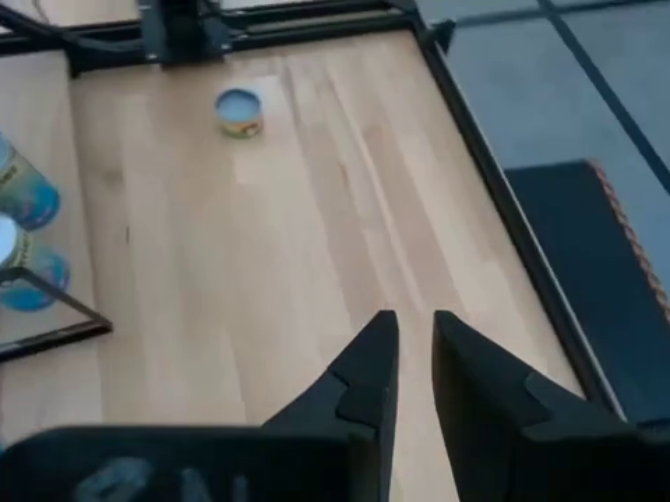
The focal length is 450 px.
Out of pixel (49, 299) and pixel (175, 49), which is closer in? Answer: pixel (49, 299)
Say the depth of pixel (362, 82). (Unit: mm) Answer: 705 mm
Camera distance of pixel (106, 64)? (Unit: mm) Answer: 688 mm
What's the spatial distance between pixel (175, 49) and pixel (49, 299)? (Unit: mm) Answer: 408 mm
Would you say pixel (246, 233) or pixel (644, 350) is farther from the camera? Answer: pixel (644, 350)
Range to pixel (143, 398)? (Unit: mm) Answer: 504 mm
Judging from the image, how far is pixel (362, 82) from pixel (246, 233)? (Unit: mm) Answer: 310 mm
